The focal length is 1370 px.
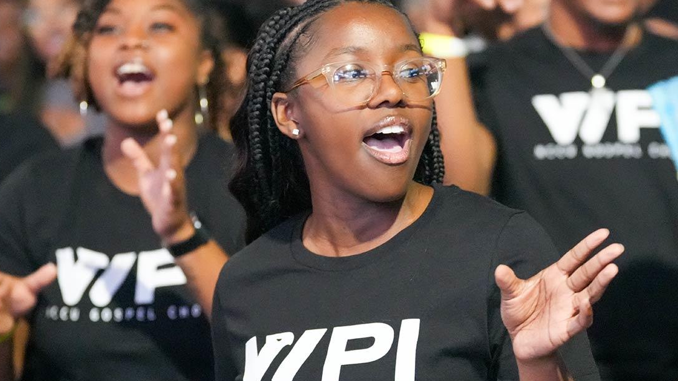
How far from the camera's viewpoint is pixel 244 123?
294 cm

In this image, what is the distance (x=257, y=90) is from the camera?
2.86m

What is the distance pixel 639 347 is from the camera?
12.2ft

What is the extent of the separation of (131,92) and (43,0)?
15.4ft

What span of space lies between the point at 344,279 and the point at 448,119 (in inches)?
47.6

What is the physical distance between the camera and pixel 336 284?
2.58 metres

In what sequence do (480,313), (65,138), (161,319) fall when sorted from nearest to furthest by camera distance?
1. (480,313)
2. (161,319)
3. (65,138)

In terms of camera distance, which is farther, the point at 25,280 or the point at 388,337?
the point at 25,280

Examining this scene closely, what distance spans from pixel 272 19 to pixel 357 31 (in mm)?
319

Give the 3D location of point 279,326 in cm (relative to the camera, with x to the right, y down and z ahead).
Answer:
(-11, 26, 260)

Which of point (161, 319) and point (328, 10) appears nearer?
point (328, 10)

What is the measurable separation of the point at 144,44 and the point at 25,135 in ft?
3.18

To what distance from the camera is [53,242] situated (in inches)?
138

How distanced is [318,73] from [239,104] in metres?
0.33

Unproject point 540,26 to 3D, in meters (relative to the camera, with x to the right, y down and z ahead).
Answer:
(0.60, -0.49, 4.06)

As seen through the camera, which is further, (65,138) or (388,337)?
(65,138)

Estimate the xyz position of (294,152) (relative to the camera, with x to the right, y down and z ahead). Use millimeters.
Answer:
(-94, -80, 2904)

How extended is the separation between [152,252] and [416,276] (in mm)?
1078

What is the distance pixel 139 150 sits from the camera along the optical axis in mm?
3312

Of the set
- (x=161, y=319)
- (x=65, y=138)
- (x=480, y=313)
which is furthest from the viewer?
(x=65, y=138)

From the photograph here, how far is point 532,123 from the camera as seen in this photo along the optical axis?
3.83m

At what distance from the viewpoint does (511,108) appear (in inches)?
152

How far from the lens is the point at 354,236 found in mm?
2676
